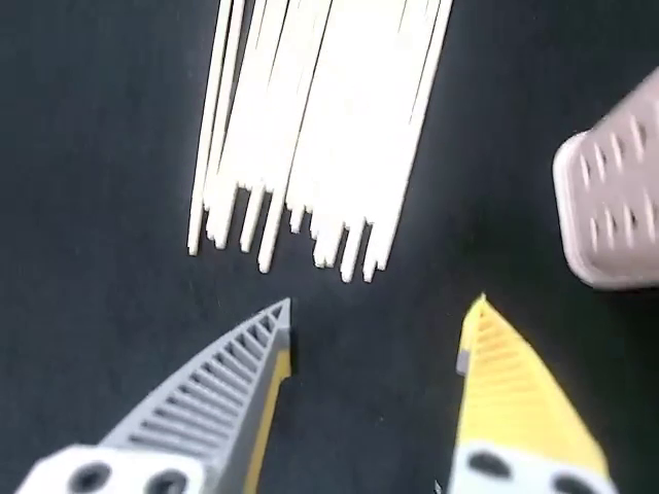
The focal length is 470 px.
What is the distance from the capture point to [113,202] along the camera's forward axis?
10.63 inches

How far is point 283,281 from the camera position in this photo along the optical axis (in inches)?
9.74

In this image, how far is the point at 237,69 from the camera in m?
0.264

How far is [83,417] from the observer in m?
0.261

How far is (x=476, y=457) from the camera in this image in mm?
76

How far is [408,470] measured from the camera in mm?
229

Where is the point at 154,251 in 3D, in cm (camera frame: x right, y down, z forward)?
(-9.1, 0.6, 26.2)

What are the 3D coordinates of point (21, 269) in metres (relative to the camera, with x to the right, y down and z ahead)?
(-0.175, 0.017, 0.276)

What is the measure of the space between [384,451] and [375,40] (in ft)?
0.694

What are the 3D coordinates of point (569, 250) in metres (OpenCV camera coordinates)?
(0.119, 0.005, 0.221)

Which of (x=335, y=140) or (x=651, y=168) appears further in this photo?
(x=335, y=140)

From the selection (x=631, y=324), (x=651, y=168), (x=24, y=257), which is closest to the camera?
(x=651, y=168)

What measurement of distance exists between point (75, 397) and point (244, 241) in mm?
130

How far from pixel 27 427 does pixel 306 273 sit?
0.604 ft

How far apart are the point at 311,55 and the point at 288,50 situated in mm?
13

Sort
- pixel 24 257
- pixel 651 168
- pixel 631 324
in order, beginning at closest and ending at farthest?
pixel 651 168 < pixel 631 324 < pixel 24 257

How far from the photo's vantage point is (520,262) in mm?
228

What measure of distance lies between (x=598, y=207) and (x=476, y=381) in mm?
127

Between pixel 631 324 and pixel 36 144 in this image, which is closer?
pixel 631 324

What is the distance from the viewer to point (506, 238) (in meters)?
0.230

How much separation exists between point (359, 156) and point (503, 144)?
71 millimetres

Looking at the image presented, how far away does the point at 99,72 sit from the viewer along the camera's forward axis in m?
0.282
